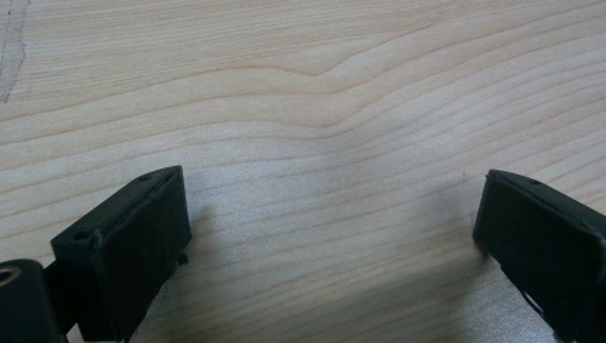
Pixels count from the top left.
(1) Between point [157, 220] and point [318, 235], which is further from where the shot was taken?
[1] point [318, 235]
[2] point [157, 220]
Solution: [1] point [318, 235]
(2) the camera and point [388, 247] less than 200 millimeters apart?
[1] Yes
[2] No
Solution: [1] Yes
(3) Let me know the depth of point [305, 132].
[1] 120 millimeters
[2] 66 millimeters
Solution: [1] 120 millimeters
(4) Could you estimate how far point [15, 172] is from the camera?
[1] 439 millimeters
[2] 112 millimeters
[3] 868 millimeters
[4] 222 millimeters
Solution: [2] 112 millimeters
